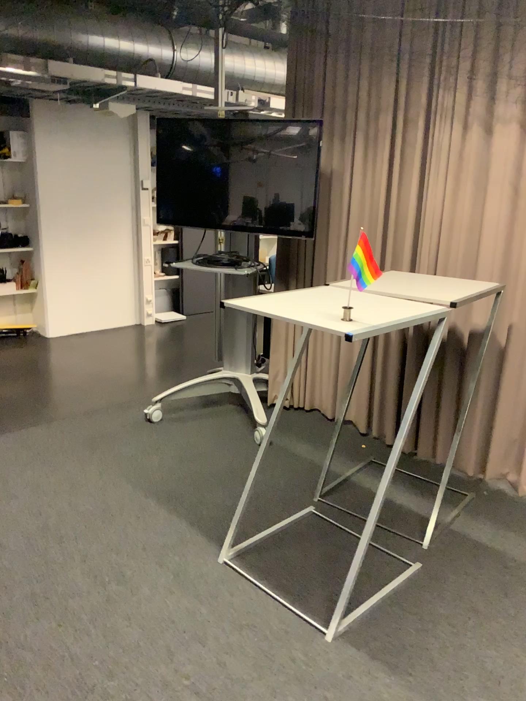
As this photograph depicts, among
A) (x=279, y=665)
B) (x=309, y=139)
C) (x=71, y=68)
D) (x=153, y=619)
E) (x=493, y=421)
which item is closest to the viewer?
(x=279, y=665)

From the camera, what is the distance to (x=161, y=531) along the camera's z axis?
2.59 meters

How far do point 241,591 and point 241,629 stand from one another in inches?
7.9

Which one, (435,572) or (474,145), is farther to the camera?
(474,145)

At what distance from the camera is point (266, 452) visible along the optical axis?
3.40 metres

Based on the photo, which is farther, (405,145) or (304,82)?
(304,82)

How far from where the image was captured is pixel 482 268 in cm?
293

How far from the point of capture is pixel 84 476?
3037 mm

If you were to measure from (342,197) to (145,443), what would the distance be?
6.29 feet

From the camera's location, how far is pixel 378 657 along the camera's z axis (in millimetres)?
1940

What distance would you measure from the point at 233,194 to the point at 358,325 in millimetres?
1967

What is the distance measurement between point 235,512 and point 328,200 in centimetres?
210

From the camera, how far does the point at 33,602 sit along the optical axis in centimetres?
212

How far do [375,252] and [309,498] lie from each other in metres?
1.48

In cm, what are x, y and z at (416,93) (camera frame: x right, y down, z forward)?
(81, -130, 304)

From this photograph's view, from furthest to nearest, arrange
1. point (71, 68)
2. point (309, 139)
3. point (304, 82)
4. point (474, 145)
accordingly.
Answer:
1. point (71, 68)
2. point (304, 82)
3. point (309, 139)
4. point (474, 145)

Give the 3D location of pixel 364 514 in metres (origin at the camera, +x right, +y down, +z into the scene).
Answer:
(0.49, 0.83, 2.79)

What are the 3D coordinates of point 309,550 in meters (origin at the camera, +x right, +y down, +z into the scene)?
(0.20, 0.89, 2.50)

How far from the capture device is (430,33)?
9.50ft

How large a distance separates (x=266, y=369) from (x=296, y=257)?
80 cm

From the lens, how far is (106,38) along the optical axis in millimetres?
4078

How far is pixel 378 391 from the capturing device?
337cm

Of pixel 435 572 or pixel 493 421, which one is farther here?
pixel 493 421
